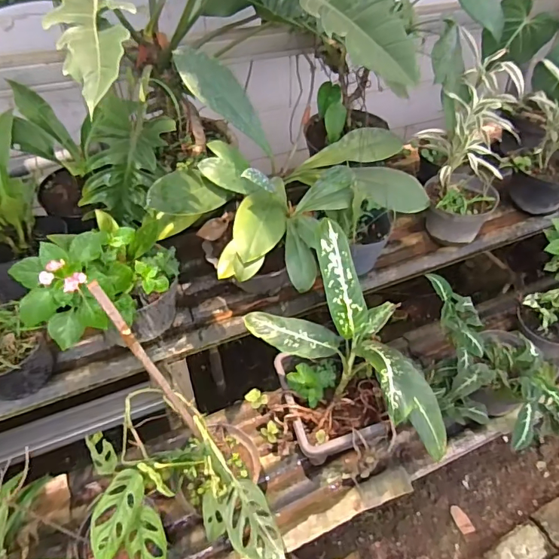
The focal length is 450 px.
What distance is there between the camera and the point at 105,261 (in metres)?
0.787

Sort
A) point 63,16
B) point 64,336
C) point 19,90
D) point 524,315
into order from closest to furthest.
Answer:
point 63,16
point 64,336
point 19,90
point 524,315

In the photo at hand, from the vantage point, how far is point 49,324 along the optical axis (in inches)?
28.54

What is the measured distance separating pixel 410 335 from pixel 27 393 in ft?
3.355

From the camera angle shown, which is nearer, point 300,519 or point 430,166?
point 300,519

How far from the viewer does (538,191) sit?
45.85 inches

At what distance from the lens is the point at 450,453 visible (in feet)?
3.592

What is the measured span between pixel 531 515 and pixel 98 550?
138.8 cm

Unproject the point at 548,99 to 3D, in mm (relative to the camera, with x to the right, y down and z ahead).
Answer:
(695, -465, 1107)

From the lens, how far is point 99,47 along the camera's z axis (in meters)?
0.530

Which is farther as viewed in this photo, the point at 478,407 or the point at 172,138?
the point at 172,138

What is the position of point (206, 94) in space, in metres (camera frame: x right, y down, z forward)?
(-0.148, -0.385, 0.932)

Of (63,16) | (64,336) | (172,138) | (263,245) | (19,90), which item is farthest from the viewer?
(172,138)

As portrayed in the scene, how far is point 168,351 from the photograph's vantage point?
0.942 metres

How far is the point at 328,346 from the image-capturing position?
871 millimetres

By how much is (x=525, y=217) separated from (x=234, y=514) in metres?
1.052

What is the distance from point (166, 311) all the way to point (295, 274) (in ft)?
0.909

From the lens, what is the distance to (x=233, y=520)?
0.825 metres

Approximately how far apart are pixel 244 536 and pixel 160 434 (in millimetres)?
380

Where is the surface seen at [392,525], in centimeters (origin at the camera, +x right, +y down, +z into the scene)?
(36.9, 79.2, 147.3)

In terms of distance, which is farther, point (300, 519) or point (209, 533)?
point (300, 519)

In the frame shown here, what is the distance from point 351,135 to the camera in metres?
1.066

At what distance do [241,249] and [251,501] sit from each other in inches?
17.94
